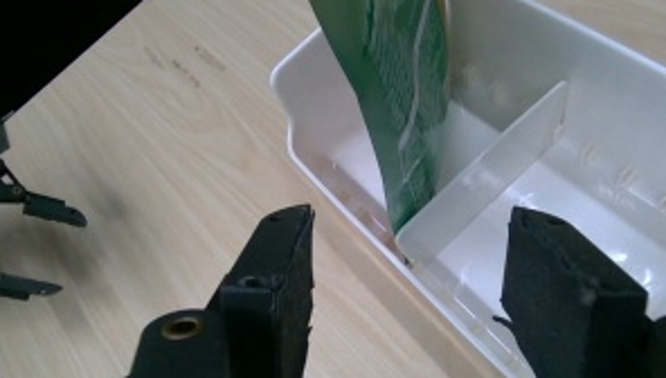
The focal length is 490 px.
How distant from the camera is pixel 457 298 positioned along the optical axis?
0.28m

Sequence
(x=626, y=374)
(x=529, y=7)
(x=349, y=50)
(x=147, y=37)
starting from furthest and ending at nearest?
(x=147, y=37) → (x=529, y=7) → (x=349, y=50) → (x=626, y=374)

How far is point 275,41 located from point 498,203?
246 millimetres

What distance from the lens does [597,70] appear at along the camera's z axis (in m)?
0.24

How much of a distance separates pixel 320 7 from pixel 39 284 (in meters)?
0.30

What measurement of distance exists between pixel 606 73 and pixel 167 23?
41.1 cm

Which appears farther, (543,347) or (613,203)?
(613,203)

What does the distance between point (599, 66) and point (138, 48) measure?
42.0cm

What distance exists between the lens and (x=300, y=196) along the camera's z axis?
1.153 feet

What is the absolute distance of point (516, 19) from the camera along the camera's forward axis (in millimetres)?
263

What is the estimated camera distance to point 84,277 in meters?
0.39

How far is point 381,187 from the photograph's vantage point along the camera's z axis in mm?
332

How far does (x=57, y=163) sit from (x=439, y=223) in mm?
365

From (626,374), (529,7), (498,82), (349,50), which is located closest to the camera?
(626,374)

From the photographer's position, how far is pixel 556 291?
0.08 meters

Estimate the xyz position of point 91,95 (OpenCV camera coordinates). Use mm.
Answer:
(-232, -90, 487)

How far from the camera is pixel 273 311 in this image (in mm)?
70

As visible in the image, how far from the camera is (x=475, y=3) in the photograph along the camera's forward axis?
0.28 meters

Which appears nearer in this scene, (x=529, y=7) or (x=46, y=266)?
(x=529, y=7)

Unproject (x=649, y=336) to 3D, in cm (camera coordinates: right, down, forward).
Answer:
(4.4, 2.0, 6.4)

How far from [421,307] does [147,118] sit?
299mm

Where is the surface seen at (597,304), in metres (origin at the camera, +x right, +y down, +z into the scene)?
(0.037, 0.016, 0.065)

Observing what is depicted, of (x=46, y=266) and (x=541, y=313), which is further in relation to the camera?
(x=46, y=266)
